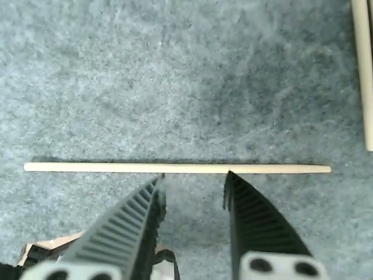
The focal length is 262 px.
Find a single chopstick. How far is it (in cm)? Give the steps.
Location: (175, 169)
Opposite edges: (24, 166), (331, 169)
Apparent size = sqrt((331 - 24)^2 + (169 - 166)^2) = 307 px
True size: about 20.0 cm
Depth = focal length * true size / apparent size = 262 * 20.0 / 307 = 17.1 cm
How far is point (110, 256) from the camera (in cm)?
8.0
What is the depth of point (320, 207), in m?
0.190
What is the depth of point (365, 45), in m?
0.130
